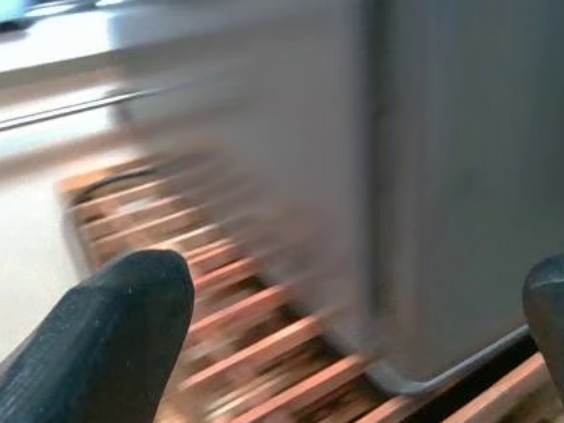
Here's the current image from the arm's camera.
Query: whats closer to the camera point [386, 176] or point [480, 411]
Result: point [386, 176]
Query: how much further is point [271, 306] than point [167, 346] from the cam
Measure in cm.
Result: about 30.2 cm
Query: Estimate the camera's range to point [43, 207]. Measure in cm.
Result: about 62.1 cm
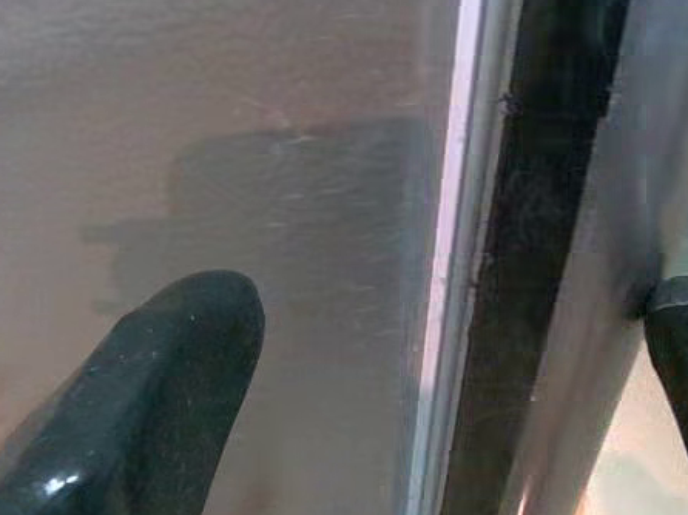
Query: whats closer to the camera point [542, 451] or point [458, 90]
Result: point [458, 90]
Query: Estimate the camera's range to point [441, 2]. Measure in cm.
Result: about 9.0 cm
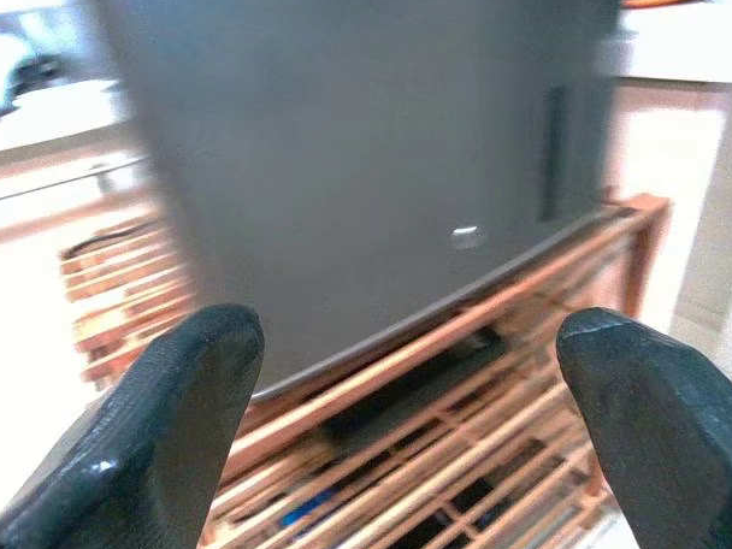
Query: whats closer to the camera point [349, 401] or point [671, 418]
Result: point [671, 418]
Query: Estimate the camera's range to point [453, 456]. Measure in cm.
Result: about 55.1 cm
